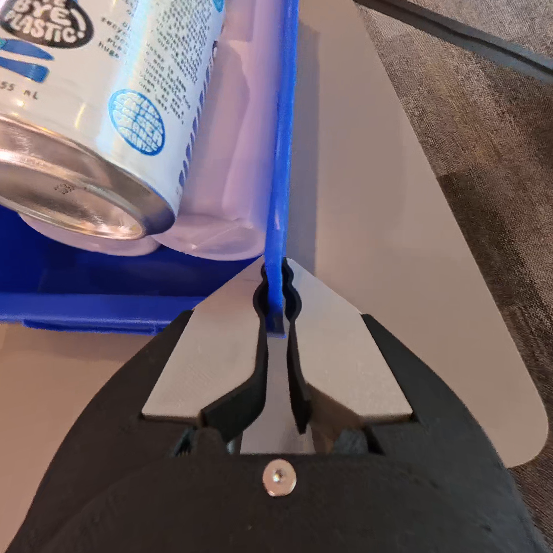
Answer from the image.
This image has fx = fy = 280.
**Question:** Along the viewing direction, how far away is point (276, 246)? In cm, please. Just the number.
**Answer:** 10.4

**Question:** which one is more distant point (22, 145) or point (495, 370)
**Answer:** point (495, 370)

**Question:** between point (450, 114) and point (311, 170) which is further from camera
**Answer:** point (450, 114)

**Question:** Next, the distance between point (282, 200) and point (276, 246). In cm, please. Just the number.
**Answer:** 1.8

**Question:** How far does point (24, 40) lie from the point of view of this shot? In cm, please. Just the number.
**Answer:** 8.1

